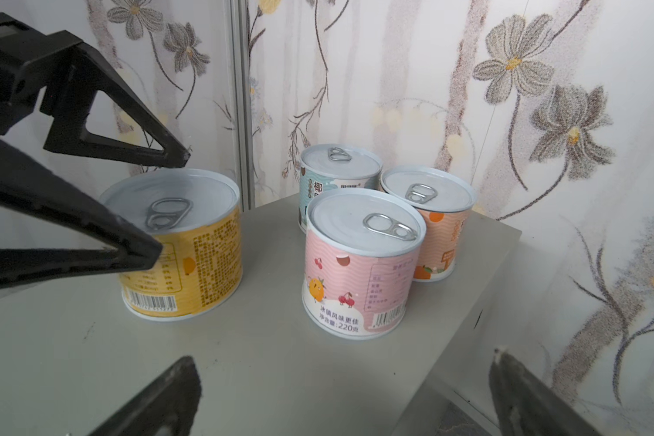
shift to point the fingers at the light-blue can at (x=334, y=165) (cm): 0.5 left, 0.1 up
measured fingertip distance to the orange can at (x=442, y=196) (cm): 15.9
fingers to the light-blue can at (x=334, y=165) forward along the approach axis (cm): 18.2
